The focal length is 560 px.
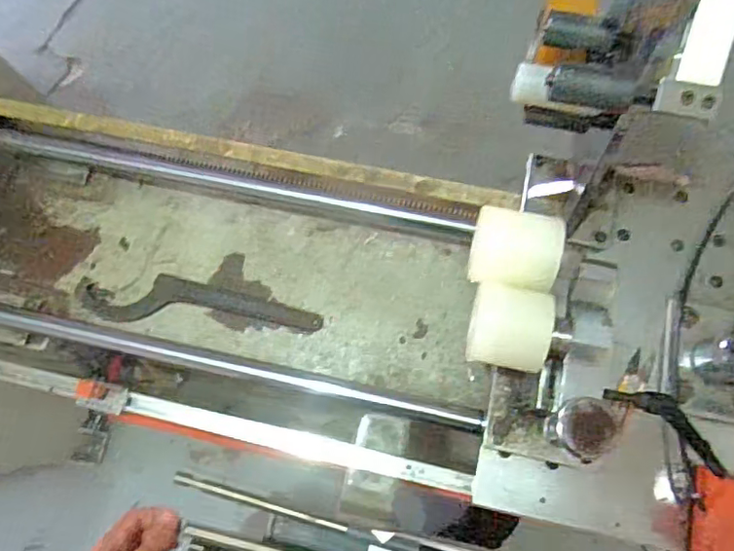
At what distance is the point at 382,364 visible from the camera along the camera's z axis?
70.8 cm

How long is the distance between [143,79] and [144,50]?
0.091 metres

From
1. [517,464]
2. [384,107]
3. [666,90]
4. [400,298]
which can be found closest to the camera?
[666,90]

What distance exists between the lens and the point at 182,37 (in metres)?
1.677

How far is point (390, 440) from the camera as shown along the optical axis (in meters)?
0.730

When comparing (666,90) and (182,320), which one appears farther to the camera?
(182,320)

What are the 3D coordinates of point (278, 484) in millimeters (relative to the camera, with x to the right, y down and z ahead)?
(-225, 534, 1435)

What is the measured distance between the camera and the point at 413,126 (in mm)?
1629

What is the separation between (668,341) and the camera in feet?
1.974

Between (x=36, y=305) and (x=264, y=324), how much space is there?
30.9cm

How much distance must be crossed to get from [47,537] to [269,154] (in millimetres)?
1191

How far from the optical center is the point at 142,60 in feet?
5.546

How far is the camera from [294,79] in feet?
5.344

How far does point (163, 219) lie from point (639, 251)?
608mm

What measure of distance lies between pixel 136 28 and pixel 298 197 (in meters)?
1.265

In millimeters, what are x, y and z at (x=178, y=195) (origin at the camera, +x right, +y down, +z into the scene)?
(-263, -112, 782)

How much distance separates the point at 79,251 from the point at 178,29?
1164 millimetres

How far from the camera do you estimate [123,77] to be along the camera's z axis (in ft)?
5.604

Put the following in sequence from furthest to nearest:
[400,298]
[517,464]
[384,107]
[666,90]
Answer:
[384,107], [400,298], [517,464], [666,90]

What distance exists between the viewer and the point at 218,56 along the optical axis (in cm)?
167.1

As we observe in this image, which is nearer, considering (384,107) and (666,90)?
(666,90)

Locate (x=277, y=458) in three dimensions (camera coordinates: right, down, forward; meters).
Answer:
(-0.229, 0.470, 1.444)

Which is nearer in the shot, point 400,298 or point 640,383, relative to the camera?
point 640,383
